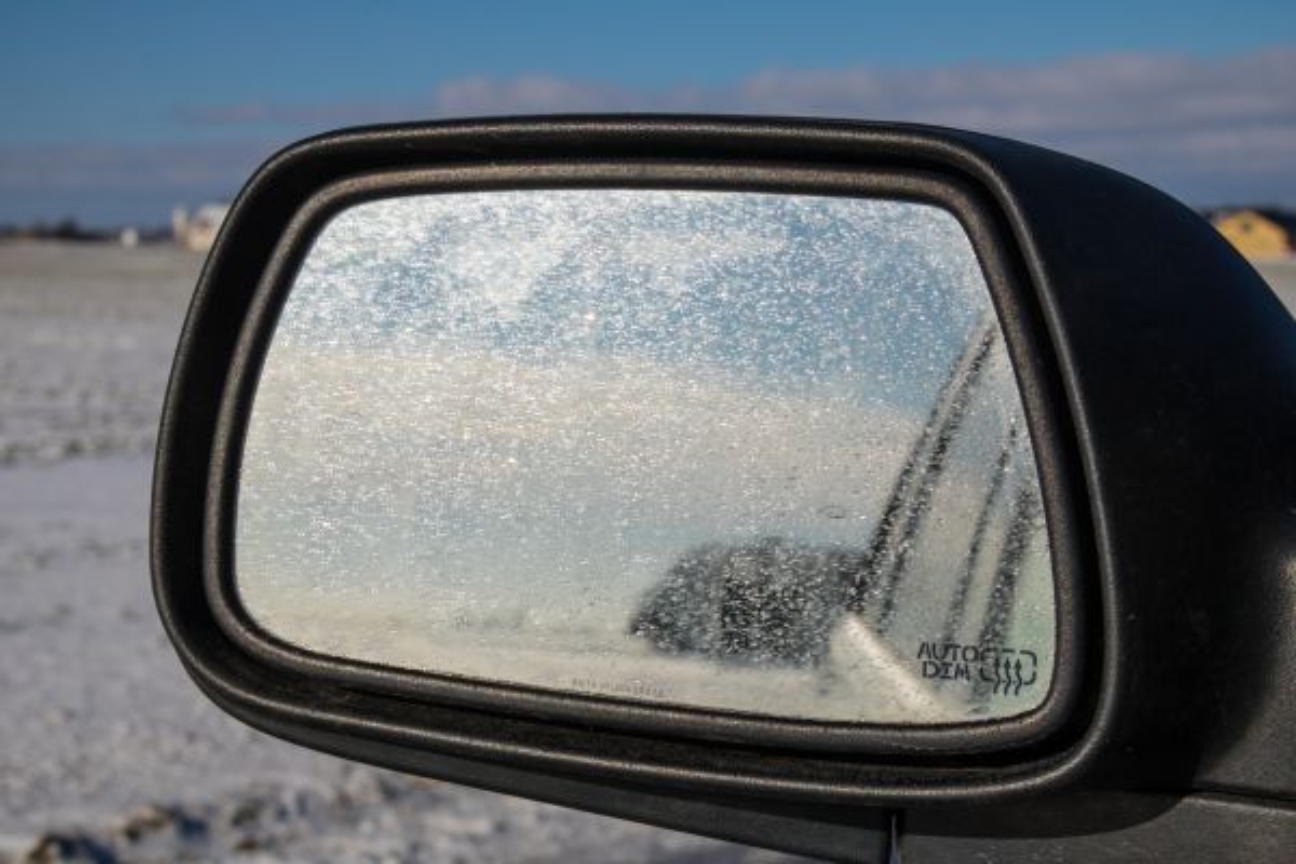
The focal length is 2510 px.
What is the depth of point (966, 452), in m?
0.536
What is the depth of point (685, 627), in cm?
56.1
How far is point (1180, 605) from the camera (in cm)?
50.0
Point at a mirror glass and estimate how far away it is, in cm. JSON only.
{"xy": [651, 454], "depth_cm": 56.6}
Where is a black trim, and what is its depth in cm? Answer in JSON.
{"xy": [621, 707], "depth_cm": 56.6}
